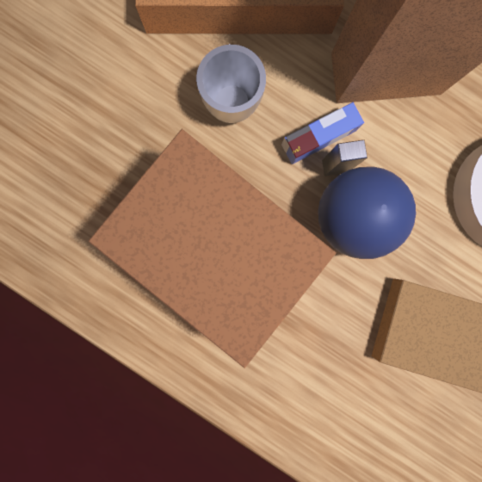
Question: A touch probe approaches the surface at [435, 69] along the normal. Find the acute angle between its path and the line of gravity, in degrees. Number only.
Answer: 90

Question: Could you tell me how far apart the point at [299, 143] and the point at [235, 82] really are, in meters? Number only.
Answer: 0.080

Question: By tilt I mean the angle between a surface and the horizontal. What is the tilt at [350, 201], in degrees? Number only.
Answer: 36

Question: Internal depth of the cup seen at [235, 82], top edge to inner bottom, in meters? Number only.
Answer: 0.042

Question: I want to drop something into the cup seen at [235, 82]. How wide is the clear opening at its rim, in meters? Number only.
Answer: 0.044

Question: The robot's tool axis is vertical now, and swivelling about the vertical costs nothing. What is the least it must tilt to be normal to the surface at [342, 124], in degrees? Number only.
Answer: 0

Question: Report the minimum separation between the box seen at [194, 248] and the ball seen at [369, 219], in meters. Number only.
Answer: 0.014

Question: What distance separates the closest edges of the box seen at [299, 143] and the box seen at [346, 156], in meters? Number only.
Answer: 0.009

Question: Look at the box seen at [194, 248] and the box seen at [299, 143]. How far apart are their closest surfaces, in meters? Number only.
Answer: 0.053

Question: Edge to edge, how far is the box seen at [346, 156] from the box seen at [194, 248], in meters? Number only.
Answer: 0.063

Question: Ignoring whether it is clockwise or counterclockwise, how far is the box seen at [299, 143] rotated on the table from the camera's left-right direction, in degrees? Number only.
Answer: 28

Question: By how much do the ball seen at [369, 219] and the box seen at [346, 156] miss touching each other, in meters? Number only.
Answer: 0.004

